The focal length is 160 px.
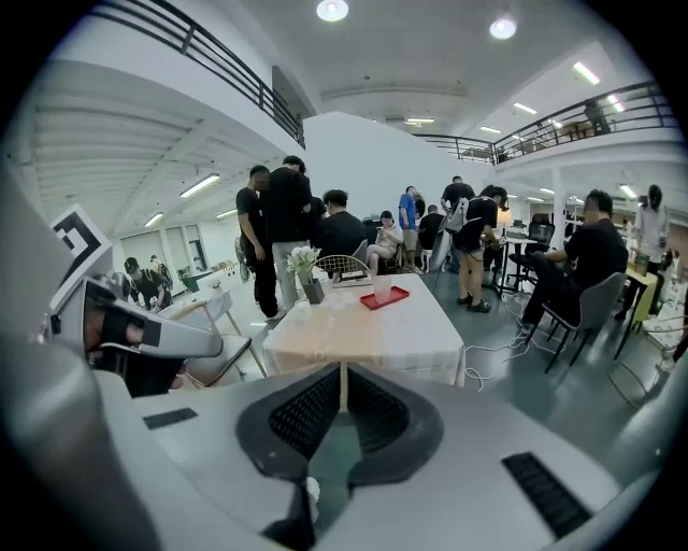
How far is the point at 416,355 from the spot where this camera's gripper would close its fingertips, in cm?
35.8

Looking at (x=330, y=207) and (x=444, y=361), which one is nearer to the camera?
(x=444, y=361)

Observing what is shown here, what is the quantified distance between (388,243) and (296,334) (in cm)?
217.4

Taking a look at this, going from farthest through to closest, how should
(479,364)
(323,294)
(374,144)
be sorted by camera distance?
(374,144), (479,364), (323,294)

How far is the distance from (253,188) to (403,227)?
2.263 metres

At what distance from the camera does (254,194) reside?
1299 mm

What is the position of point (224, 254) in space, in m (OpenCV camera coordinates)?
(-3.478, -0.730, 4.026)

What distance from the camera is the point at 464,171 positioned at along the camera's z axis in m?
2.782

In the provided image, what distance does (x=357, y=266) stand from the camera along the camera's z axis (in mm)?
1321

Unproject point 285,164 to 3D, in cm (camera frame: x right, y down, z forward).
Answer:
(-54.6, -106.6, 126.1)

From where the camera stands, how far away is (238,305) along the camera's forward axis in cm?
238.4

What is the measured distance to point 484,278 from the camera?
84.24 inches

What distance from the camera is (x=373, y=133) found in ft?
8.842

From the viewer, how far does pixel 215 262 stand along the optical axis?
4.116 meters

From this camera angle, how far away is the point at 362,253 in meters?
1.424

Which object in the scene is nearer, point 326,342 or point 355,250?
point 326,342

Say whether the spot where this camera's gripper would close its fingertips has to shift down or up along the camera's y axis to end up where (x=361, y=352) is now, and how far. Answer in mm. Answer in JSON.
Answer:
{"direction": "down", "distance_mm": 142}

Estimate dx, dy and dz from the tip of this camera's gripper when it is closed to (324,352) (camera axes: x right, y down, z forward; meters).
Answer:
(-0.051, 0.151, 0.325)

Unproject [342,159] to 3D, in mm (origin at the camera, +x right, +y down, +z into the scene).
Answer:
(-48, -2482, 2908)

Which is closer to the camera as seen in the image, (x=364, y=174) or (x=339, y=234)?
(x=339, y=234)

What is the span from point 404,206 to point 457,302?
1.733 metres

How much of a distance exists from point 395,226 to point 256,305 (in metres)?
2.479

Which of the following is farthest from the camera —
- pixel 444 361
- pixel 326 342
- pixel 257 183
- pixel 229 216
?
pixel 229 216

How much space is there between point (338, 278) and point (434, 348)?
62.8cm

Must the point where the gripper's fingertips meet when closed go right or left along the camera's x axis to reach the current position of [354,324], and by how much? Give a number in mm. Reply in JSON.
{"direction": "right", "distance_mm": 39}

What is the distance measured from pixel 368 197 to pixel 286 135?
6.140 feet

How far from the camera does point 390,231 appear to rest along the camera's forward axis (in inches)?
92.77
